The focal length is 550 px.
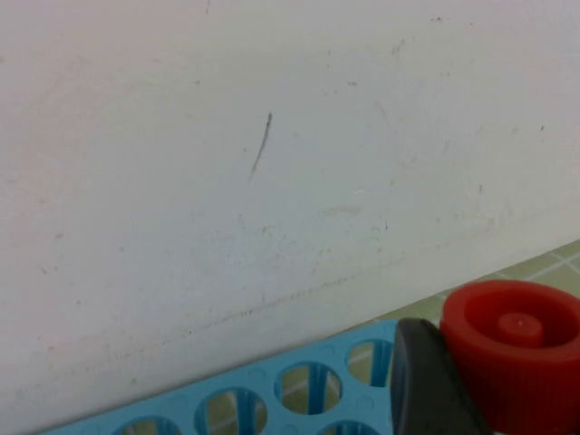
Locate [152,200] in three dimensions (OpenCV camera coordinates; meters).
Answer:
(-0.059, -0.010, 0.232)

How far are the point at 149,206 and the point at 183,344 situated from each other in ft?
0.27

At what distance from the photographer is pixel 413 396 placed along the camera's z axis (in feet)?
0.27

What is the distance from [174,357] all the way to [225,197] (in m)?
0.09

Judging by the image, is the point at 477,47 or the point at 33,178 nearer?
the point at 33,178

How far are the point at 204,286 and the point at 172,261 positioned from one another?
24 mm

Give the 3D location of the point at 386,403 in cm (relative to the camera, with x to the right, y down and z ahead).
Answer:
(3.8, 7.2, 22.4)

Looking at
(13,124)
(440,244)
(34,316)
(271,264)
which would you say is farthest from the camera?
(440,244)

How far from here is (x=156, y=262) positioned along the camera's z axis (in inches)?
9.76

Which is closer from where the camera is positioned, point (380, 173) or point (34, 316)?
point (34, 316)

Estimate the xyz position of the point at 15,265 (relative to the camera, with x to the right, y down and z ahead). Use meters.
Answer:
(-0.108, 0.016, 0.216)

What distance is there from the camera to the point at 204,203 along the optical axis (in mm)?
245

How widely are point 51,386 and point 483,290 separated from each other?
0.699ft

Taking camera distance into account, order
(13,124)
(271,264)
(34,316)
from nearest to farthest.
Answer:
(13,124) → (34,316) → (271,264)

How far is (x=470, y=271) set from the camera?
14.80 inches

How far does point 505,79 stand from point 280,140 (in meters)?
0.14

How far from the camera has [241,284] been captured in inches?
10.97

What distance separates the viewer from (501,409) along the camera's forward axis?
0.10 metres

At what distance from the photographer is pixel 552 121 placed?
33.9cm

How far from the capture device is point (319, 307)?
1.040 ft

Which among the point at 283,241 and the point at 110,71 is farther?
the point at 283,241

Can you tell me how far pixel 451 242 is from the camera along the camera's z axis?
13.79 inches

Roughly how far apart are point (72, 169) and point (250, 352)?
0.479ft
